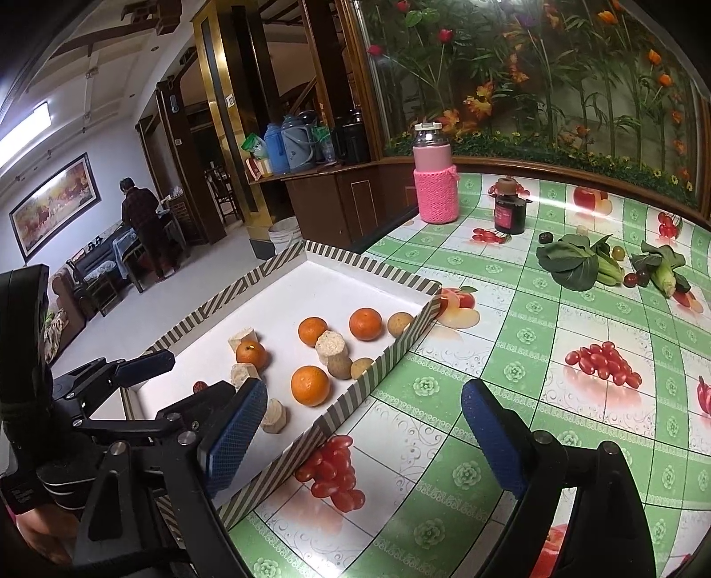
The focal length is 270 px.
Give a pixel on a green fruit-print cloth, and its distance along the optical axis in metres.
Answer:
(533, 356), 0.221 metres

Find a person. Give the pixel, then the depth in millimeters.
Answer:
(142, 227), 2339 millimeters

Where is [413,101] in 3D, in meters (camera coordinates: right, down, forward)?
(0.256, -1.045, 1.091)

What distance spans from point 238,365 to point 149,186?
507.5 centimetres

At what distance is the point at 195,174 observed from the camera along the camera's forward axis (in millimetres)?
2821

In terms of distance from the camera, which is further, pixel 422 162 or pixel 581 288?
pixel 422 162

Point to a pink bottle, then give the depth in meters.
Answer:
[436, 176], 0.420 meters

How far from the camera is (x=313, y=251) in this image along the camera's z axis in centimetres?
39.0

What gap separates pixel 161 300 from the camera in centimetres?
227.5

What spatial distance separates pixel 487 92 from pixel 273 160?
133.0 cm

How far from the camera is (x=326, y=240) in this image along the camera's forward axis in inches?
67.02

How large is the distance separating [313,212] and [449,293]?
4.813 feet

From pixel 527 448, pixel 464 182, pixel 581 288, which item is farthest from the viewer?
pixel 464 182

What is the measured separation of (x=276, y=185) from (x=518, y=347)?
2.108 metres

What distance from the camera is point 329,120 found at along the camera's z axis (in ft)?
4.325

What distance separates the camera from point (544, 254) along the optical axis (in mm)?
337

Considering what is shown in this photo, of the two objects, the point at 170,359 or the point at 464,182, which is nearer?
the point at 170,359

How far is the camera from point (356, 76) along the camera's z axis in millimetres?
1048

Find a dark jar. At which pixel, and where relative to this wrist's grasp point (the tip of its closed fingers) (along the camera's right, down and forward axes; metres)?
(509, 207), offset (0.241, -0.200, 0.255)

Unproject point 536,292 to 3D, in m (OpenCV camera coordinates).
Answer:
(0.212, -0.017, 0.287)

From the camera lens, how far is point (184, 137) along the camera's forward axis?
245.5 cm
